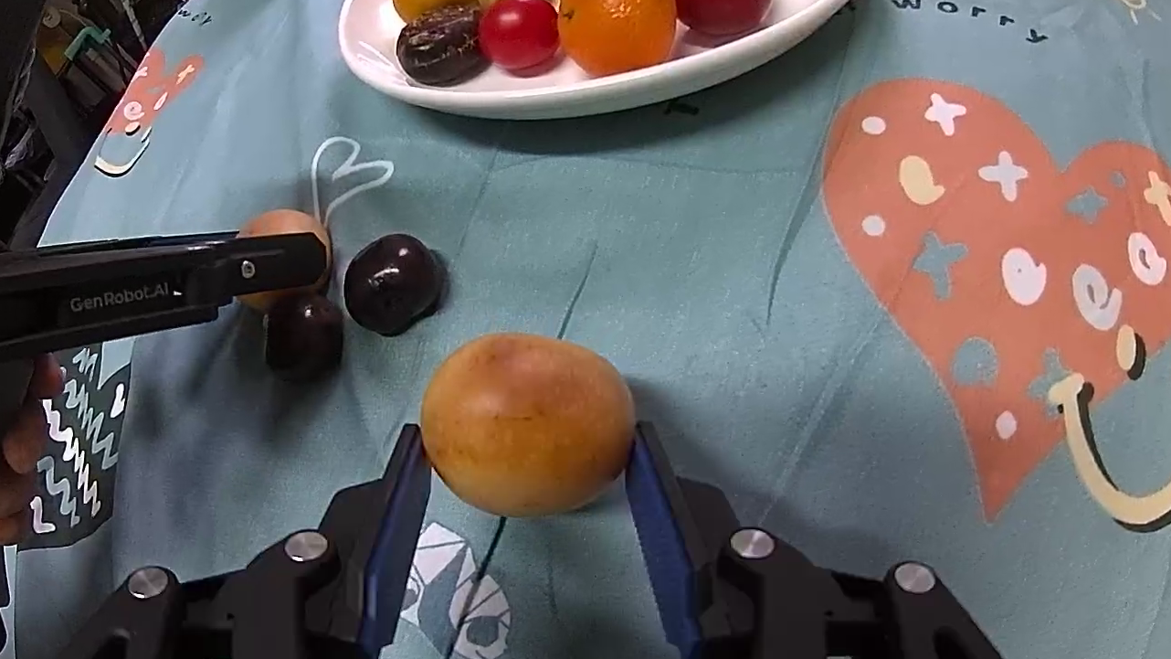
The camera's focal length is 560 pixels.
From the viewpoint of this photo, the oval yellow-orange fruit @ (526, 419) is 9.8 cm away.
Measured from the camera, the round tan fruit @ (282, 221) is 19.6 cm away.
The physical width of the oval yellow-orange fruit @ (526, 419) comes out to 4.1 cm.
